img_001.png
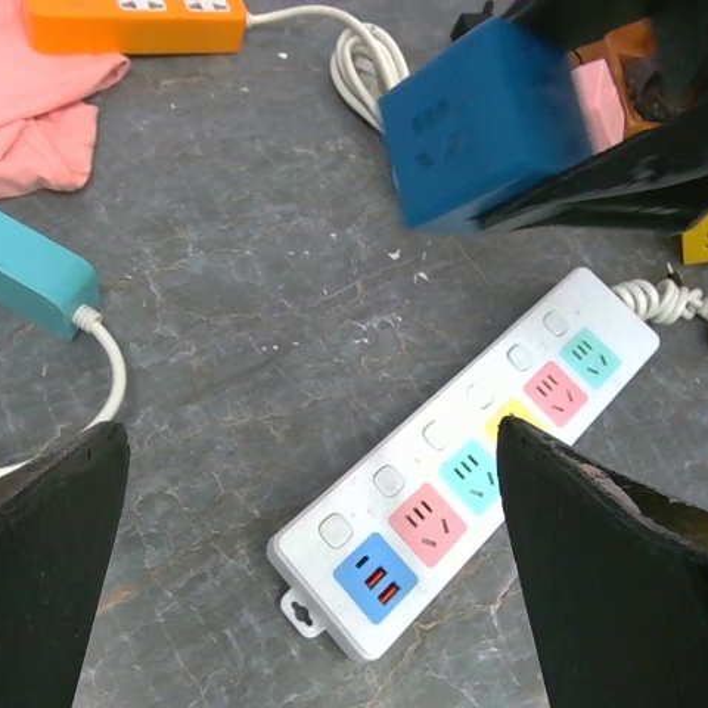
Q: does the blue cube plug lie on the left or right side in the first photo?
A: right
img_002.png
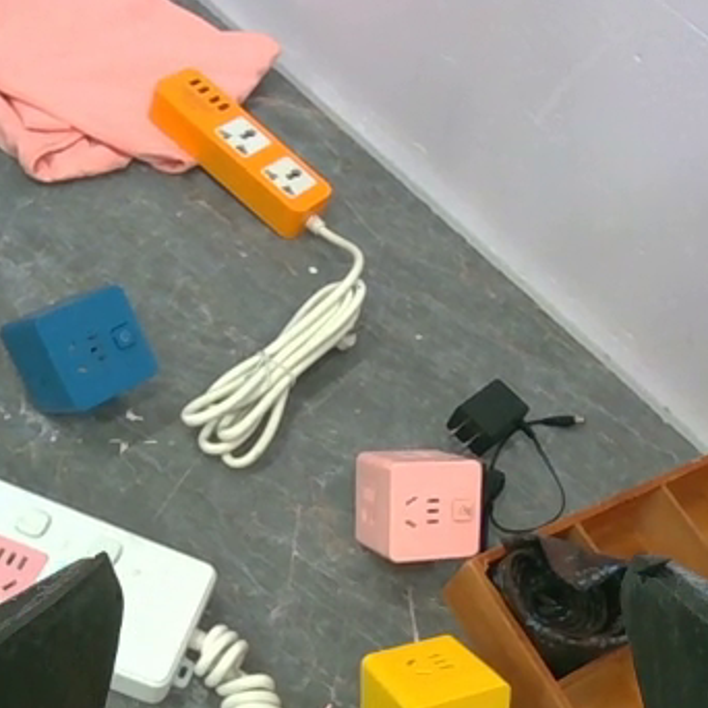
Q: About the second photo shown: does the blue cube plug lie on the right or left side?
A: left
